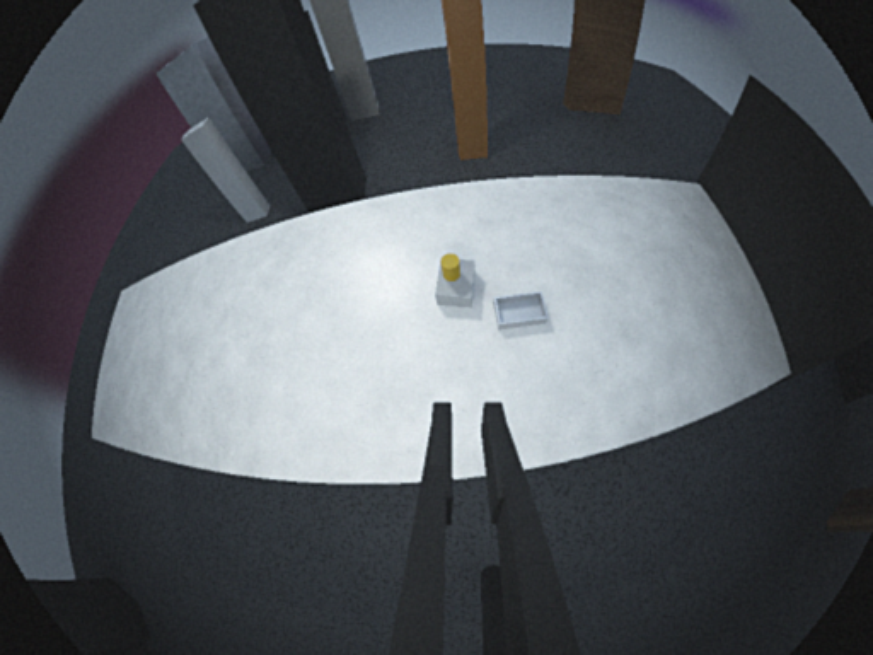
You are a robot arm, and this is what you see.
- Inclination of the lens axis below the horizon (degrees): 66
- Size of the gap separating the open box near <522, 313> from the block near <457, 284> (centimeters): 3.2
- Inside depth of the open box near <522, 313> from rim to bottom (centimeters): 1.7
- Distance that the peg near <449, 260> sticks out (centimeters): 3.5
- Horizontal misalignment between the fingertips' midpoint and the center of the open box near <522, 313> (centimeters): 19.9
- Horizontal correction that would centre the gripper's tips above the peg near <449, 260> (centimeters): 23.8
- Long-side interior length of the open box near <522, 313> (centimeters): 6.9
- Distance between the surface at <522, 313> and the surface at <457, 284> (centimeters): 10.7
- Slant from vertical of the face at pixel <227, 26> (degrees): 0
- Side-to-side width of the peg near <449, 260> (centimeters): 2.7
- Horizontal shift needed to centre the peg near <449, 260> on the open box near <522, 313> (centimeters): 11.4
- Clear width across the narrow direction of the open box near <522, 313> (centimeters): 3.9
